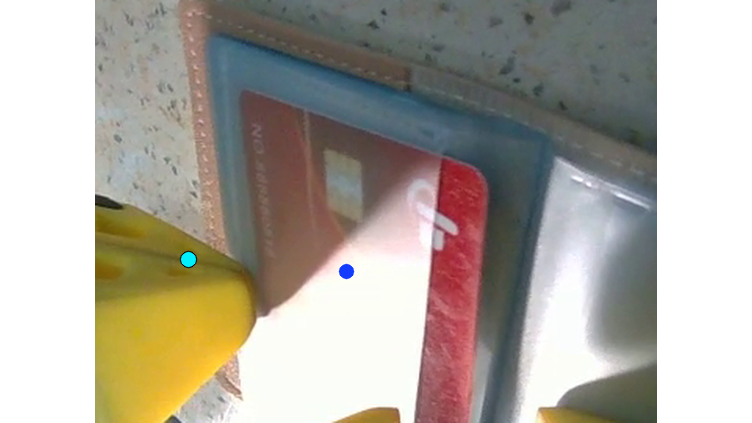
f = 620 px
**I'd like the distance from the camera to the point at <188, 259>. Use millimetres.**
128 mm.

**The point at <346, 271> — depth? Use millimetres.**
119 mm.

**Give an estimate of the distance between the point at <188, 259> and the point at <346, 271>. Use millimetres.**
33 mm.

